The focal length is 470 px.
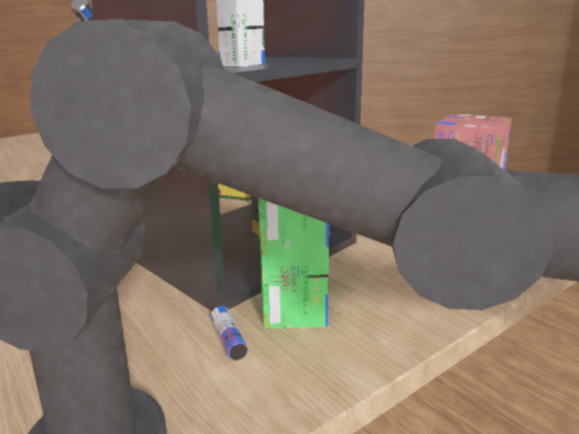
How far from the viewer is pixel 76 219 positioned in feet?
0.818

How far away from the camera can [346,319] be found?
547 mm

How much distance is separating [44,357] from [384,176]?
23.4cm

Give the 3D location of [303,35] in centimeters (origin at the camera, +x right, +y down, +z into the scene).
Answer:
(2.1, -26.3, 66.9)

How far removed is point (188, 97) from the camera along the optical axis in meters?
0.206

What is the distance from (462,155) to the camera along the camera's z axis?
0.289 meters

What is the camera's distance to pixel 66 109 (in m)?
0.212

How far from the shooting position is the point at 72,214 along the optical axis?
24.7 centimetres

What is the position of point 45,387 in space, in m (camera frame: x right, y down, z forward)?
(-0.157, 0.110, 0.297)

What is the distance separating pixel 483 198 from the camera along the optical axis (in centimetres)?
25.6

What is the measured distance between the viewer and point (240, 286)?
1.925 ft

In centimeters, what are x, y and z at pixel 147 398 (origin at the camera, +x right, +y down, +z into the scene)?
(-11.6, 14.7, 38.1)

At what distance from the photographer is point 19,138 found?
152.1 centimetres

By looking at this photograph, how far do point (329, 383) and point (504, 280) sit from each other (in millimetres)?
231

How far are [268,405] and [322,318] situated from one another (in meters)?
0.130
